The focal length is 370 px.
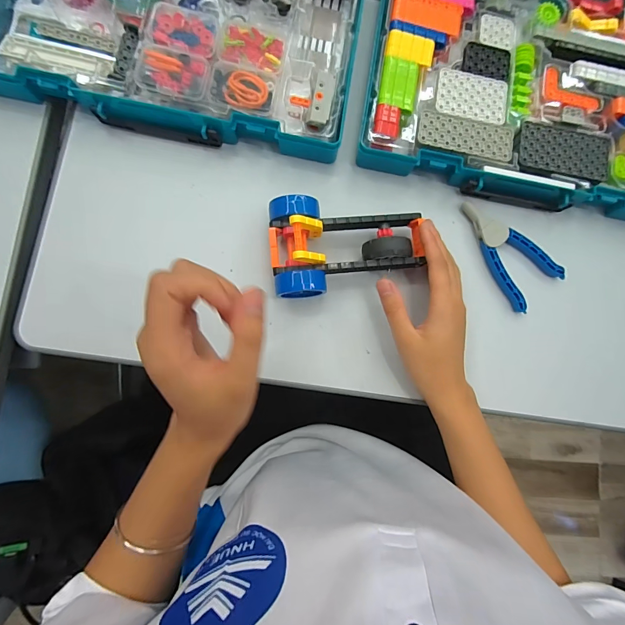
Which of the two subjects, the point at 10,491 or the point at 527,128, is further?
the point at 10,491

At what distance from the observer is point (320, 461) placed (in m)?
0.383

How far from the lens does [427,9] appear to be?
14.50 inches

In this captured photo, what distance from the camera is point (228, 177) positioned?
39.0 centimetres

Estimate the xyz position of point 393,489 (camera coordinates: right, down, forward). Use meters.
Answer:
(0.074, 0.156, 0.324)

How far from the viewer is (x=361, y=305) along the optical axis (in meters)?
0.383

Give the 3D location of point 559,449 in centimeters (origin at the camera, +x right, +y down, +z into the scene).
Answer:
(71.5, 39.3, 101.1)

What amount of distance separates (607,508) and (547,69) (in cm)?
121.7

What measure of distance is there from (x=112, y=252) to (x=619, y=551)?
1469mm

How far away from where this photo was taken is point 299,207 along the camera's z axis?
1.154ft

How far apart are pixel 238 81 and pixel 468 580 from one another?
17.39 inches

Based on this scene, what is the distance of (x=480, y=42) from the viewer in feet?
1.222

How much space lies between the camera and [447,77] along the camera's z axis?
36.4cm

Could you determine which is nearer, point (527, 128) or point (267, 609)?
point (267, 609)

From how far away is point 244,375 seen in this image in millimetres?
224

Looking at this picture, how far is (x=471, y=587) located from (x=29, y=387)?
64.0cm

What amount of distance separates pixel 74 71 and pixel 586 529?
148.9 centimetres

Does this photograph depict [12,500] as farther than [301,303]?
Yes

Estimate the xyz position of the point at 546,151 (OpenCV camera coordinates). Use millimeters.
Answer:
(247, -170, 361)

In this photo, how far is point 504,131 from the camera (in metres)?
0.361

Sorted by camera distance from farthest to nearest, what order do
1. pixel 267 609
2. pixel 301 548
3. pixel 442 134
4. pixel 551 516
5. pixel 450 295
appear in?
1. pixel 551 516
2. pixel 442 134
3. pixel 450 295
4. pixel 301 548
5. pixel 267 609

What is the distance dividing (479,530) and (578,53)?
49.0 centimetres

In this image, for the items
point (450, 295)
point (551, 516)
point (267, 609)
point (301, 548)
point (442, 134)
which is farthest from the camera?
point (551, 516)
